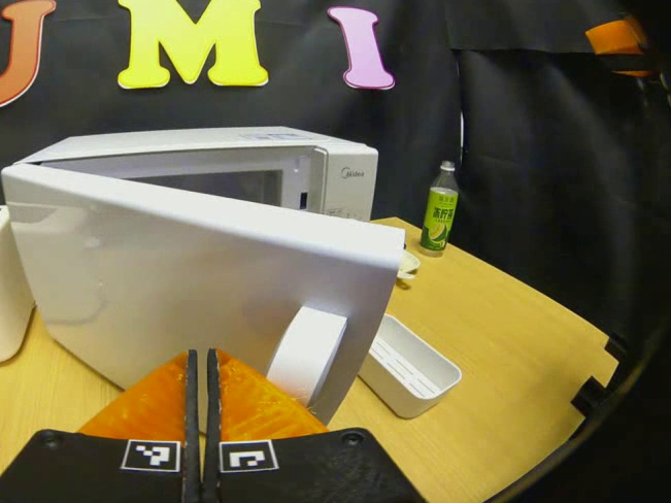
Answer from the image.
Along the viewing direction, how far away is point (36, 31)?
Roughly 11.4 in from the viewpoint.

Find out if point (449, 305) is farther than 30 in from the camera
No

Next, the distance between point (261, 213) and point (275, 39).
29.2 in or so.

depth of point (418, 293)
20.8 in from the camera.

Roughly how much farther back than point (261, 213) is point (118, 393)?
Looks like 4.2 in.

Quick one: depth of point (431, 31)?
It's roughly 31.5 in from the lens.

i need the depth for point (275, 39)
Estimated at 24.8 in.

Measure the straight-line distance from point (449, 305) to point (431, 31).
I'd say 35.4 in.

